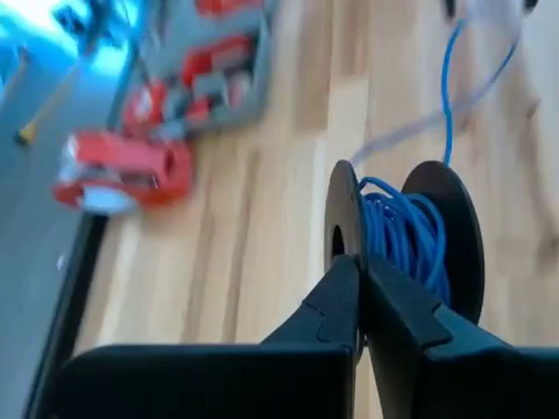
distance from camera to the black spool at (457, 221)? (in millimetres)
129 millimetres
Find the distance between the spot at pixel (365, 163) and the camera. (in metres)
0.330 metres
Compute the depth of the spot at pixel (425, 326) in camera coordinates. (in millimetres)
62 millimetres
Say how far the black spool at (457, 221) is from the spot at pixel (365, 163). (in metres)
0.206 metres
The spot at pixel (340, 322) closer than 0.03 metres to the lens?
nope
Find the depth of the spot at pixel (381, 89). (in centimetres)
35.1 centimetres
